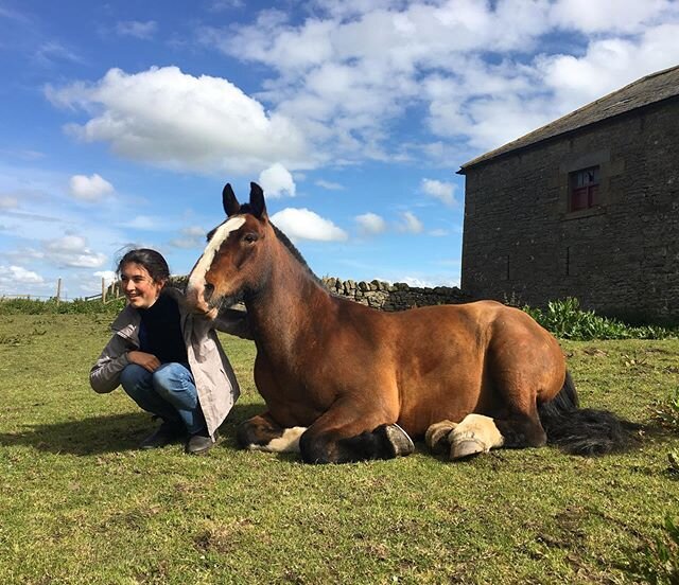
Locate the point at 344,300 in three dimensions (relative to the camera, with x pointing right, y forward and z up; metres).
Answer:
(0.04, 4.79, -0.07)

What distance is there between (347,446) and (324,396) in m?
0.43

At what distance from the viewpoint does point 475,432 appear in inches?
156

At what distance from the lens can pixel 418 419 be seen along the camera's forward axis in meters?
4.38

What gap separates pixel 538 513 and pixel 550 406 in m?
1.77

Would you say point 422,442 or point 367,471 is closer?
point 367,471

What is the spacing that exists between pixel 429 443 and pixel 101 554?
236 centimetres

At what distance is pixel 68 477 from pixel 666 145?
18.3m

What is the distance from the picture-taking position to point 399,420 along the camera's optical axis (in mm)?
4375

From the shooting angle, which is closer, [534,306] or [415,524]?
[415,524]

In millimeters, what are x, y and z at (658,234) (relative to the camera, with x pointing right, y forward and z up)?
(9417, 17031, 1708)

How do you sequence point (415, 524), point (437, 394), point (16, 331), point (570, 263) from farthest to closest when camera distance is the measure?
point (570, 263), point (16, 331), point (437, 394), point (415, 524)

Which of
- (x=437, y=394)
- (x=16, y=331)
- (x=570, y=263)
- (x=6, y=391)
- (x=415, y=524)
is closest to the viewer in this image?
(x=415, y=524)

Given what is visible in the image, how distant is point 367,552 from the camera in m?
2.49

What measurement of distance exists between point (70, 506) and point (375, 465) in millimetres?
1806

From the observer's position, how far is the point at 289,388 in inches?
166

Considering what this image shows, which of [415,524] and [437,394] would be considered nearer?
[415,524]

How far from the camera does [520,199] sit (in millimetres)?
21969

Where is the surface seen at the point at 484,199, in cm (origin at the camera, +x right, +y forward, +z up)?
(594, 2366, 381)

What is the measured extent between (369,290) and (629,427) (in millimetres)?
14046

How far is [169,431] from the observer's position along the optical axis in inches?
184

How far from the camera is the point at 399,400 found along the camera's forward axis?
4.35m

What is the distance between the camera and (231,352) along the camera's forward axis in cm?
1127
